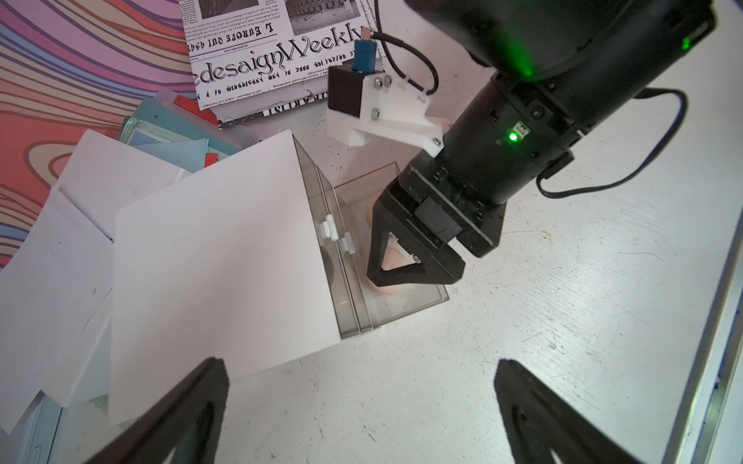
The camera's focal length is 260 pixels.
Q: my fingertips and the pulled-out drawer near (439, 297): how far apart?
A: The pulled-out drawer near (439, 297) is 20.6 cm away.
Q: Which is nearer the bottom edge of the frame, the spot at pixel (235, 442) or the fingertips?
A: The spot at pixel (235, 442) is nearer the bottom of the frame than the fingertips.
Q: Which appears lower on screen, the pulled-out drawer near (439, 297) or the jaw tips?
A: The jaw tips are lower in the 2D image.
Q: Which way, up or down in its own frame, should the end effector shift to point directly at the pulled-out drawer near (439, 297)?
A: It's down in the gripper's frame.
